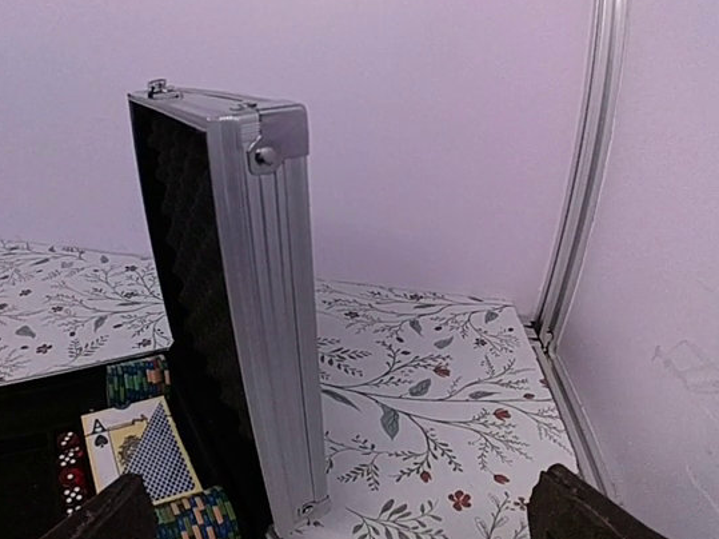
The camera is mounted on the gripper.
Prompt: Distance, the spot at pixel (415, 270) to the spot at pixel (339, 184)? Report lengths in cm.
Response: 14.0 centimetres.

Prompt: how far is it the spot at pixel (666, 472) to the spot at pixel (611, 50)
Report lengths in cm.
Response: 41.8 centimetres.

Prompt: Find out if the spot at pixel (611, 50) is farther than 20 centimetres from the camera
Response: Yes.

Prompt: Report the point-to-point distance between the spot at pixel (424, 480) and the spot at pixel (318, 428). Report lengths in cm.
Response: 14.8 centimetres.

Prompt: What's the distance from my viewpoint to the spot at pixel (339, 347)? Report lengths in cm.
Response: 43.9 centimetres.

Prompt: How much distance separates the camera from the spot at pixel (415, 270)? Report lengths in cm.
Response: 55.7 centimetres.

